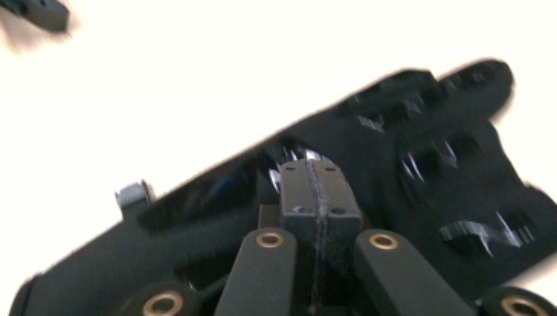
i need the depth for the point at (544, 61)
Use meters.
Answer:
0.167
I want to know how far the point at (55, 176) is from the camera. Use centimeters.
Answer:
15.4
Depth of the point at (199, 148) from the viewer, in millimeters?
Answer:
155
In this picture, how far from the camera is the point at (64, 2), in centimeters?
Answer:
21.4
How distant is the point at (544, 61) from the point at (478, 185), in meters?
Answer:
0.096
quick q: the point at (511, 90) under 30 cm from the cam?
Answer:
yes
